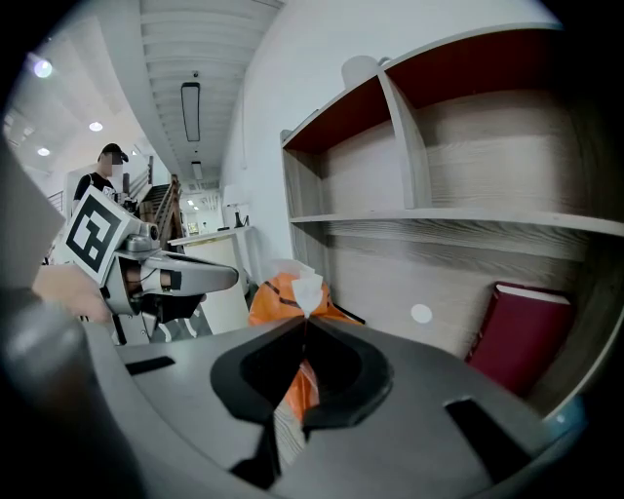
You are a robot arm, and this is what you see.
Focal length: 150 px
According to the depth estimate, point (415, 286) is twenty-eight centimetres from the camera.
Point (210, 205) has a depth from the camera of three hundred eighty-two centimetres.
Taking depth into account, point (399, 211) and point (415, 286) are twenty-one centimetres apart.
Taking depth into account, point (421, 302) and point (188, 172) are five hundred three centimetres apart.
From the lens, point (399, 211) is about seventeen centimetres away.
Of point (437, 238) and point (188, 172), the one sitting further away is point (188, 172).
